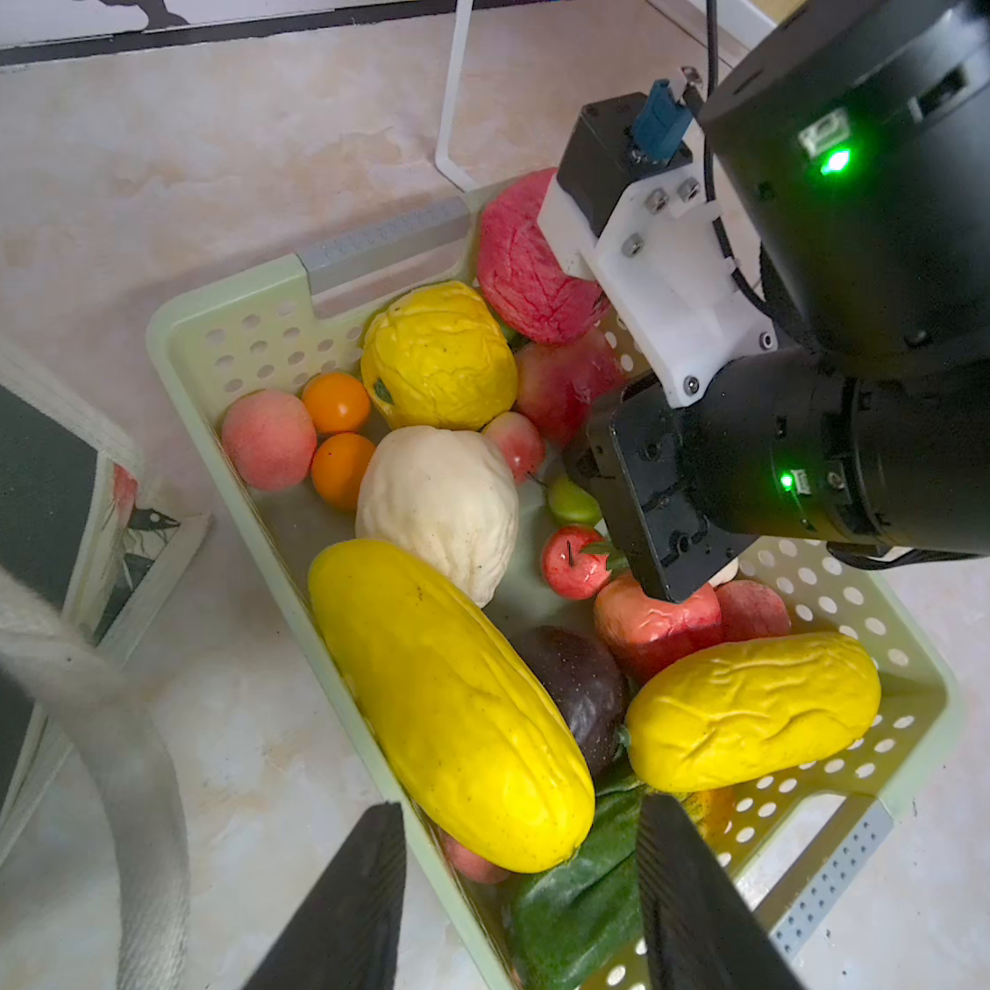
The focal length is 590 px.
Between the long yellow fruit @ (458, 710) and the green fruit @ (574, 509), the end-of-arm tool is nearest to the long yellow fruit.
Distance from the fingertips to the dark purple fruit @ (569, 663): 0.136 m.
